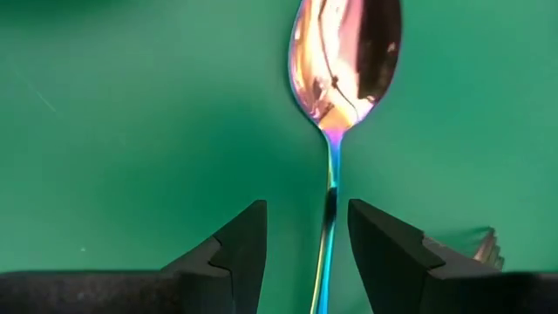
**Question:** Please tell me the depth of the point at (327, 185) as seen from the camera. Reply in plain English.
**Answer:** In this image, the depth of the point at (327, 185) is roughly 12.4 cm.

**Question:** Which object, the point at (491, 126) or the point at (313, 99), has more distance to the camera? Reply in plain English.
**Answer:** When the point at (491, 126) and the point at (313, 99) are compared by camera distance, the farther is the point at (491, 126).

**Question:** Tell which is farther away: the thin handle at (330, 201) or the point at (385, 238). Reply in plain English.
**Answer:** Of the two, the thin handle at (330, 201) and the point at (385, 238), the farther is the thin handle at (330, 201).

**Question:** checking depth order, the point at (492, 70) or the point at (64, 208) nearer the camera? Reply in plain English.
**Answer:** Of the point at (64, 208) and the point at (492, 70), the one nearer the lens is the point at (64, 208).

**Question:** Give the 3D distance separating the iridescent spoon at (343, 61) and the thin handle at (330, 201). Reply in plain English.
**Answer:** As the crow flies, the iridescent spoon at (343, 61) to the thin handle at (330, 201) is 5.9 cm.

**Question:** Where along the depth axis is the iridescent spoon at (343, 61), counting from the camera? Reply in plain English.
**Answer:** In camera coordinates, the iridescent spoon at (343, 61) has a depth of 10.9 cm.

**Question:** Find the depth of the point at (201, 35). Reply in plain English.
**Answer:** The camera is separated from the point at (201, 35) by 10.8 cm.

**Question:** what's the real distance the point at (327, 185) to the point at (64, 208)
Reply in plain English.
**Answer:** The 3D distance between the point at (327, 185) and the point at (64, 208) comes to 10.6 cm.

